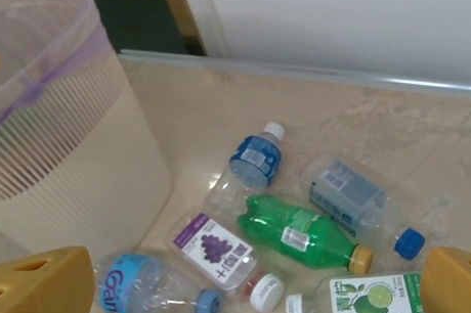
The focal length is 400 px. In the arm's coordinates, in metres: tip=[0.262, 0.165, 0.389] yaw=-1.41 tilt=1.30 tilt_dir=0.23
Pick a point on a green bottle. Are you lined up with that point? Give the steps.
Green bottle: pixel (302, 231)
Spot straight below the gripper: below the image
Offset right in the image ≈ -0.021 m
Offset up in the image ≈ 0.201 m
Image right, in the arm's axes = (cos(yaw), sin(yaw)) = (cos(-1.41), sin(-1.41)) = (0.160, -0.987)
Image up, in the arm's axes = (-sin(yaw), cos(yaw)) = (0.987, 0.160)
Move = offset right * image right + offset up * image up = -0.021 * (0.160, -0.987) + 0.201 * (0.987, 0.160) = (0.195, 0.053) m
Target = tip + move = (0.262, 0.165) + (0.195, 0.053) = (0.457, 0.218) m
Distance to move = sqrt(0.195^2 + 0.053^2) = 0.202 m
Lined up (within 0.02 m)? 0.202 >= 0.02, so no
